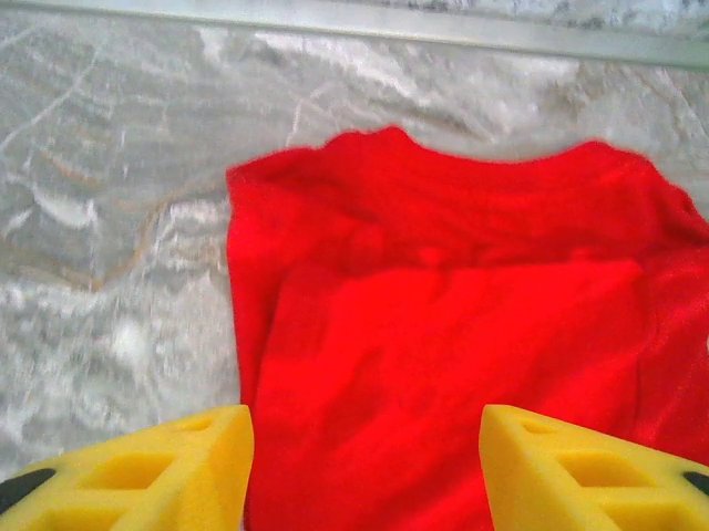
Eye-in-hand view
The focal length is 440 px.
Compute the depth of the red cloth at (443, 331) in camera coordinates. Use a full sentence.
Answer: Along the camera's viewing axis, the red cloth at (443, 331) is 8.5 inches out.
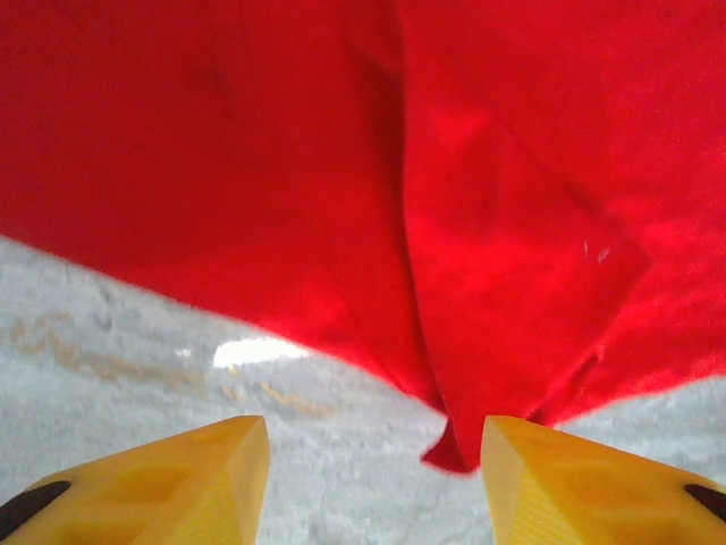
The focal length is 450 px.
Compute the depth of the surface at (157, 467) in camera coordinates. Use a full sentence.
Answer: Along the camera's viewing axis, the surface at (157, 467) is 2.8 inches out.
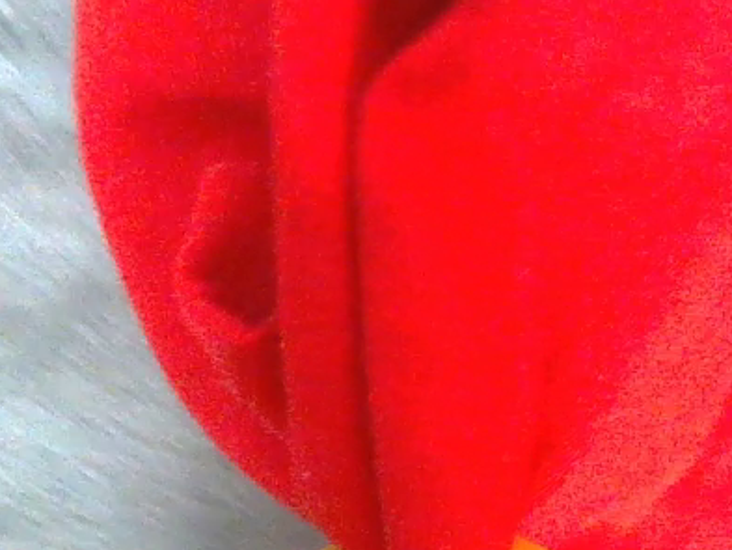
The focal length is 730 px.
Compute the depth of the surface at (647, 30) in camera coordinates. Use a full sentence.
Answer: Along the camera's viewing axis, the surface at (647, 30) is 6.0 inches out.
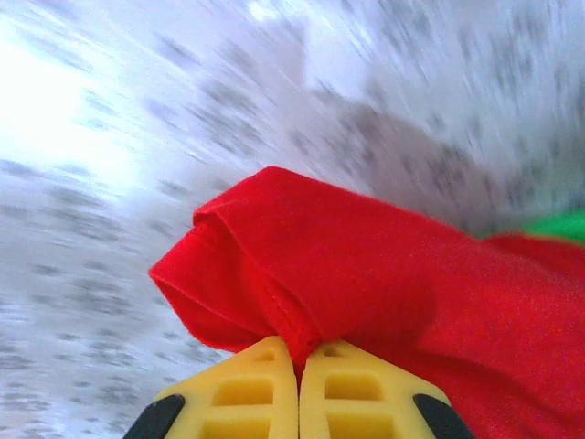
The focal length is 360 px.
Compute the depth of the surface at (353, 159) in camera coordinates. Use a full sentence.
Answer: Along the camera's viewing axis, the surface at (353, 159) is 9.8 inches out.
